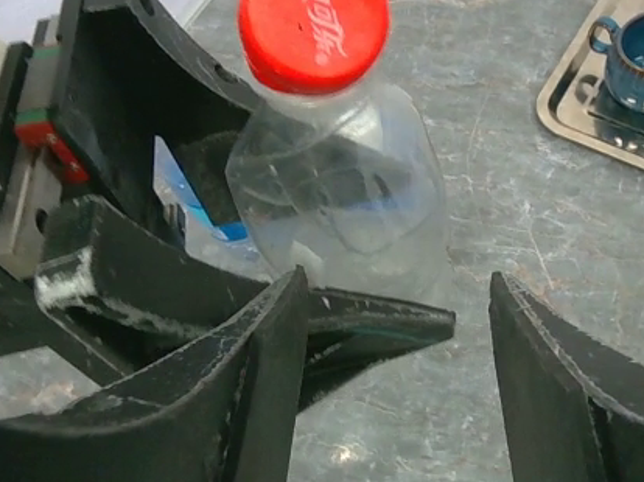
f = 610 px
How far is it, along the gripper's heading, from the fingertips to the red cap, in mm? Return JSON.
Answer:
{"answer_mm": 23}
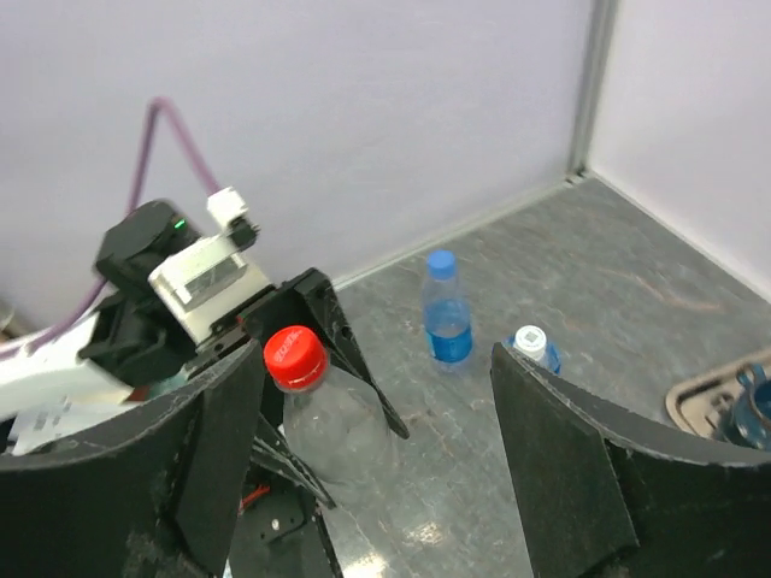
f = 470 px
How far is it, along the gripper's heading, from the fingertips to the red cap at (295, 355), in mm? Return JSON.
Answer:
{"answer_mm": 47}
